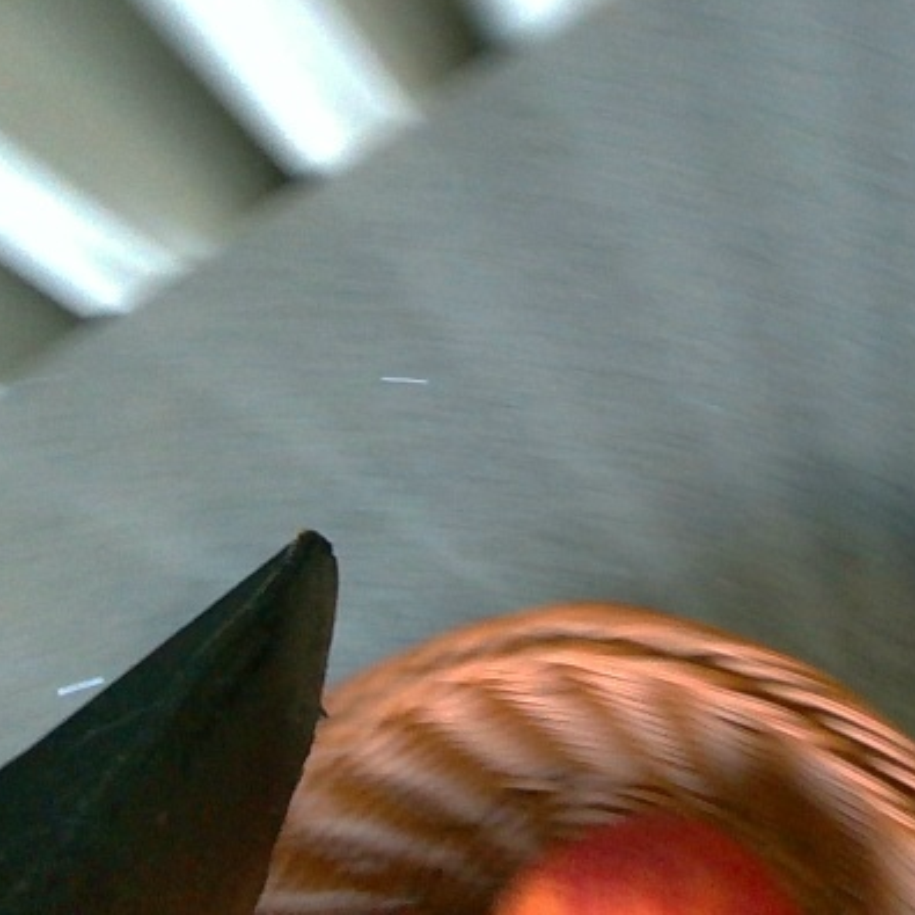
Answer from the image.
(1) Which side of the frame should the apple basket at pixel (x=517, y=730) be slid toward to align with the gripper?
Solution: right
(2) moving the gripper 24 cm forward: do the fingertips end up past the apple basket at pixel (x=517, y=730)?
Solution: yes
(3) Should the gripper move down or up in the image to stay away from the apple basket at pixel (x=517, y=730)?
Solution: up
